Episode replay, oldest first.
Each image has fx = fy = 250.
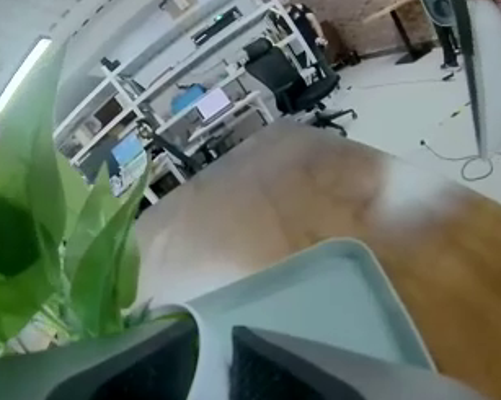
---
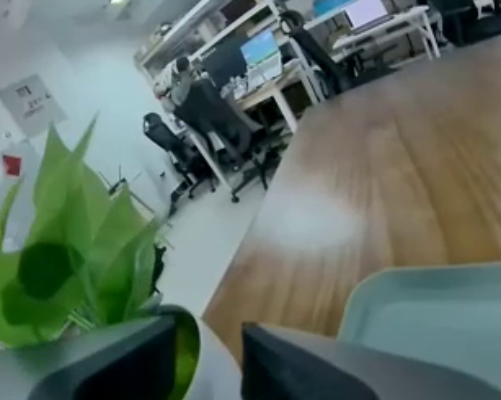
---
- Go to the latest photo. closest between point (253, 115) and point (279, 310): point (279, 310)
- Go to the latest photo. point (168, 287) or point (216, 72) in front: point (168, 287)
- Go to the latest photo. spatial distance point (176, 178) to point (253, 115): 5.8 ft
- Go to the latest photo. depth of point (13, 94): 5.1 ft
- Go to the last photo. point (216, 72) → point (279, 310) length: 8.7 ft
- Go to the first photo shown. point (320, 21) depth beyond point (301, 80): 6.8 ft
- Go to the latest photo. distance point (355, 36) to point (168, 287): 8.1 ft
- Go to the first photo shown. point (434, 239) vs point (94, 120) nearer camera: point (434, 239)
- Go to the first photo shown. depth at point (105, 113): 9.8 ft
